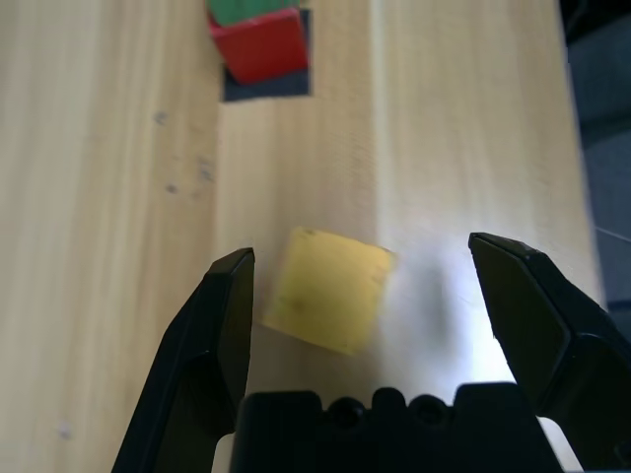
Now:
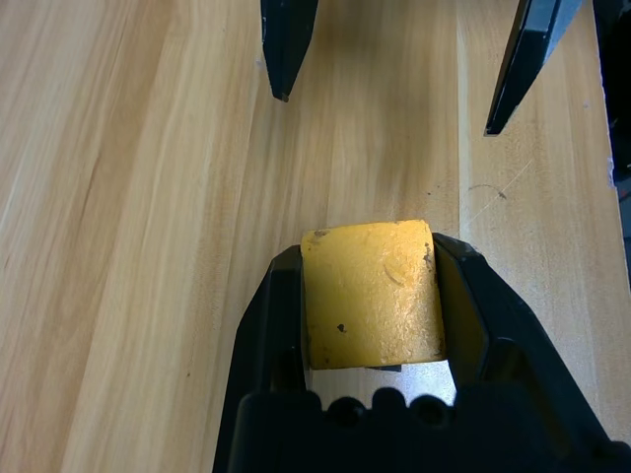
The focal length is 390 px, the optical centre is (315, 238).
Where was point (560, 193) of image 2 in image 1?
out of view
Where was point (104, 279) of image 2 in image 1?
[14, 60]
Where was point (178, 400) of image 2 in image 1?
[100, 161]
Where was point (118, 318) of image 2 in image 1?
[33, 95]
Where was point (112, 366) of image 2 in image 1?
[30, 139]
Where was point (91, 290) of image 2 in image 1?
[1, 72]
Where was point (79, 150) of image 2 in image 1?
out of view
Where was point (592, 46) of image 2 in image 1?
out of view
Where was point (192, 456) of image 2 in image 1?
[117, 209]
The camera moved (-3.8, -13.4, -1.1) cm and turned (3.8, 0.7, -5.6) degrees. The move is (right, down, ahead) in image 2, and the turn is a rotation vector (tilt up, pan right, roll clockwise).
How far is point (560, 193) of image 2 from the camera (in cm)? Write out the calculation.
In image 1: out of view, so can't triangulate
Depth by eye ~ 23.5 cm
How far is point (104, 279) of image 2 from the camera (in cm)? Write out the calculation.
In image 1: (14, 60)
Lens distortion: small
Corrected for the turn = (14, 60) rotated by (-3.8, -0.7, 5.6) degrees = (33, 61)
Shift in y = 61 - 279 = -218 px
Pixels from centre = 61 - 238 = -177 px
Depth = (focal length * move down - pixels from centre * move ahead) / shift = (390 * (-13.4) - (-177) * (-1.1)) / (-218) = (-5226 - 194.7) / (-218) = -5420.7 / (-218) = 24.9 cm
